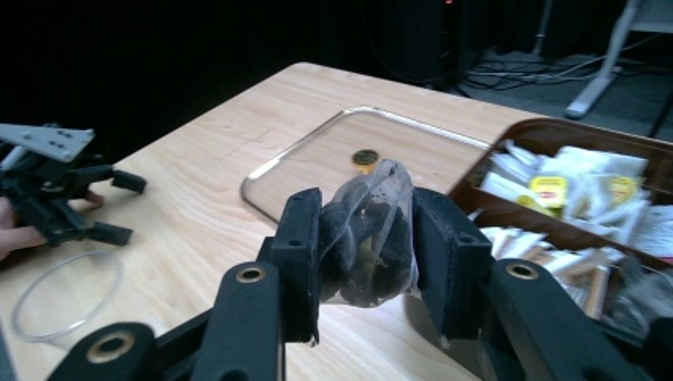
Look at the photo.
what is the distance from camera to the box at pixel [556, 132] minus the distance to point [534, 207]
a. 13mm
b. 27mm
c. 57mm

c.

what is the distance from camera to point [591, 91] minus the distance to point [535, 177]
a. 2281mm
b. 1258mm

b.

what is the distance from camera to point [634, 23] minus the distance to point [203, 246]
a. 762mm
b. 1083mm
c. 536mm
d. 1540mm

b.

what is the distance from camera to point [84, 253] minus the distance to point [497, 157]
a. 138mm
b. 92mm
c. 61mm

c.

Checking: how far is point [534, 207] from the box at pixel [556, 132]?
a. 42mm
b. 109mm
c. 67mm
d. 175mm

b.

